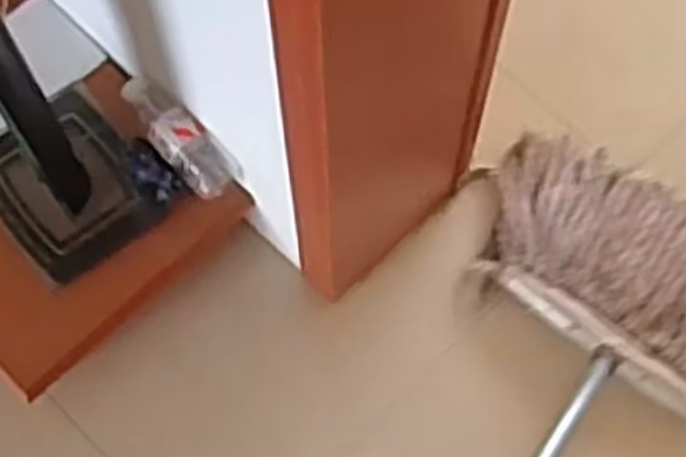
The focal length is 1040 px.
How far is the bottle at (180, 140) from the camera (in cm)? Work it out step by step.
Edge pixels: (127, 82), (225, 191)
Real size ≈ 19.6 cm
Size in pixels = sqrt((225 - 127)^2 + (191 - 82)^2) = 147 px
Depth = focal length * real size / size in pixels = 1040 * 19.6 / 147 = 138.7 cm
